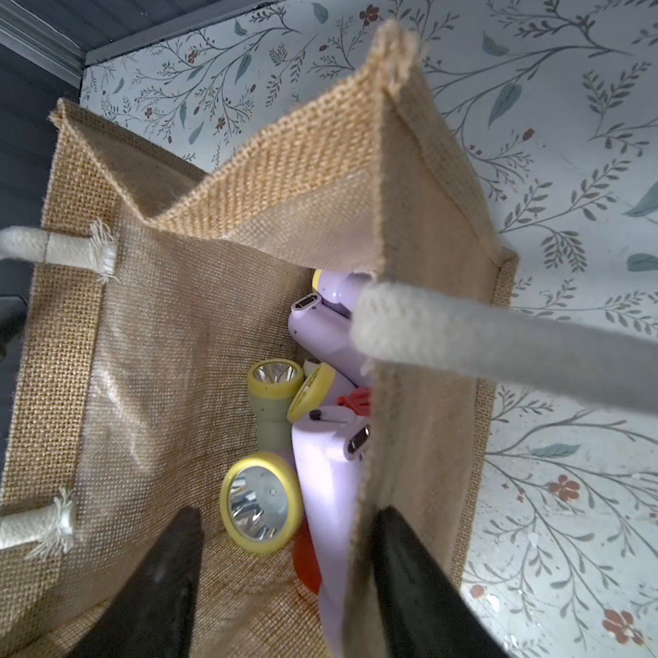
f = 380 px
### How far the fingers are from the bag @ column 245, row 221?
0.082 m

